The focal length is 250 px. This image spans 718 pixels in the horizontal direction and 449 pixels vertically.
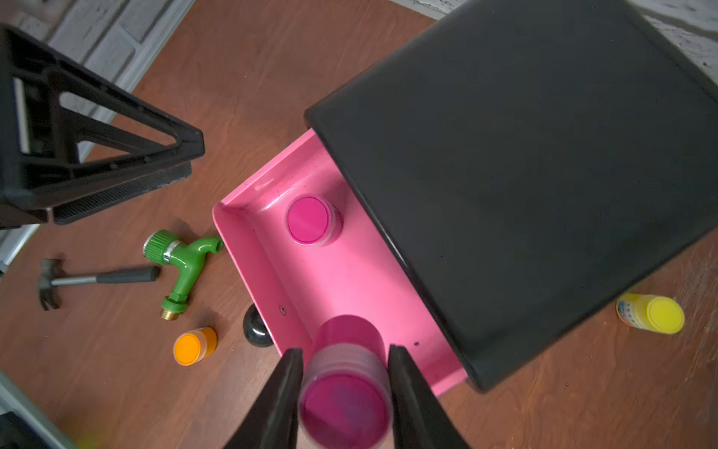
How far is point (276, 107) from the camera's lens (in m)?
0.36

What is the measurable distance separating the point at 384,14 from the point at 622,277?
415mm

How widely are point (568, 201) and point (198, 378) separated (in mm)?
396

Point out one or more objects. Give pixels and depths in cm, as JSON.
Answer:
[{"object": "pink jar", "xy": [345, 404], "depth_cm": 7.4}, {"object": "open drawer", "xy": [249, 264], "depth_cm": 17.9}]

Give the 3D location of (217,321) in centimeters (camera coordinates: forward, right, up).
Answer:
(31.8, -16.5, -11.7)

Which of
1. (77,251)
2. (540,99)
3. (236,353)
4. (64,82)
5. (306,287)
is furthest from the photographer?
(77,251)

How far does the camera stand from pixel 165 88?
38.2 centimetres

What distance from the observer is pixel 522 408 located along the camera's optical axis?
278 mm

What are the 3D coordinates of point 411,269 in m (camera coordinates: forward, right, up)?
(0.134, 0.033, -0.024)

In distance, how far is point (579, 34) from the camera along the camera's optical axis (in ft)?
0.50

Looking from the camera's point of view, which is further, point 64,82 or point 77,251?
point 77,251

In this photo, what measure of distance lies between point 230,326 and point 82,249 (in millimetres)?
234

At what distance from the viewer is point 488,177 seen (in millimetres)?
141

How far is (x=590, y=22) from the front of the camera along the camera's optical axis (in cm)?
15.2

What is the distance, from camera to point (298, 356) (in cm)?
8.7

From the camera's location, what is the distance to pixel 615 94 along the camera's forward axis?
0.14 meters

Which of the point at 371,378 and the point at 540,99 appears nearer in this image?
the point at 371,378

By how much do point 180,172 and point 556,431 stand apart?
0.43 meters
